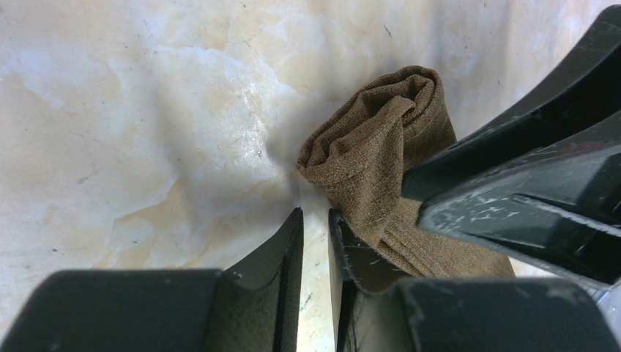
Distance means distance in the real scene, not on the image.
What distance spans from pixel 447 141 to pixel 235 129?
0.353 feet

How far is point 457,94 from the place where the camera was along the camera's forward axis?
0.648ft

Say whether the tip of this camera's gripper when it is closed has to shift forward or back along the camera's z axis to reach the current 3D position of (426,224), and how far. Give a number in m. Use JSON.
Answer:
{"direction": "back", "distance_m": 0.027}

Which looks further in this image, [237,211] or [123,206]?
[237,211]

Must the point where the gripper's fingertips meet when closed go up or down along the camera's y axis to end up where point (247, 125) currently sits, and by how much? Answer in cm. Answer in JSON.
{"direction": "up", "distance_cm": 4.0}

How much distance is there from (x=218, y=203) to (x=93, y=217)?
4.3cm

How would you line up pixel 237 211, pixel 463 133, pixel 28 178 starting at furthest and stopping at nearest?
pixel 463 133, pixel 237 211, pixel 28 178

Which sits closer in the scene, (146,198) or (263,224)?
(146,198)

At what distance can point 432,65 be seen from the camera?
0.588ft

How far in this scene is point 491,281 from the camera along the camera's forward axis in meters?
0.033

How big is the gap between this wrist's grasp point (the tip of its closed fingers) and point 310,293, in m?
0.049

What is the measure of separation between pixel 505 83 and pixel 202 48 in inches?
8.29

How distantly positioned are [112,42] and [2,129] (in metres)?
0.039

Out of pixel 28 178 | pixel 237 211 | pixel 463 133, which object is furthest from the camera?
pixel 463 133

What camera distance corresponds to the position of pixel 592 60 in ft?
0.426

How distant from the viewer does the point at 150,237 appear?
11.8 cm

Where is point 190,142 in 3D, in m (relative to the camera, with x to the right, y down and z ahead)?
(-0.047, -0.012, 0.118)

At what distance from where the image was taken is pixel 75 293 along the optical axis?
3.2 centimetres

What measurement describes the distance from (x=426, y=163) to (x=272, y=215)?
7.3 centimetres

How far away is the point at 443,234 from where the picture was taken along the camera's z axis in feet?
0.408

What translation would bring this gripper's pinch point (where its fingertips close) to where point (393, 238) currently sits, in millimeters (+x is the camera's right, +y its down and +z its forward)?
(43, 15, 24)

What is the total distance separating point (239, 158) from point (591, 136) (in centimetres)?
12.9

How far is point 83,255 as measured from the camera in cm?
10.8

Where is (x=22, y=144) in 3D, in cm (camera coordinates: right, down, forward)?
(-8.7, -0.9, 9.3)

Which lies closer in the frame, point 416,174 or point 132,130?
point 132,130

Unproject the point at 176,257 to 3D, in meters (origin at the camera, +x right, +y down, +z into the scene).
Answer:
(-0.056, 0.032, 0.126)

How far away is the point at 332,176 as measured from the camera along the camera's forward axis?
0.126 m
